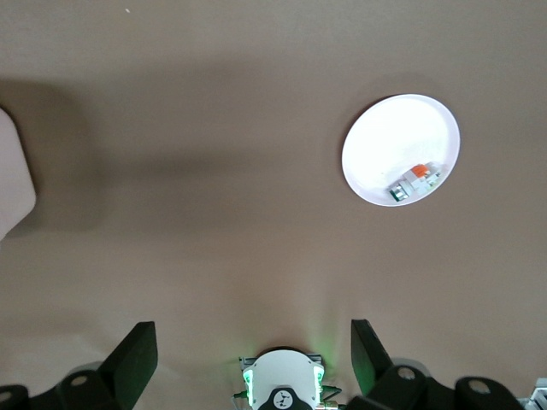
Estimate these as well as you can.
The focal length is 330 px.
distance camera to the pink plate at column 385, row 145 (m) = 0.530
dist the orange switch at column 414, row 181 to the pink plate at column 385, row 145 (m) = 0.074
distance from camera to the spot at column 233, row 203 (m) = 0.578
the orange switch at column 414, row 181 depth from viewpoint (m) = 0.526
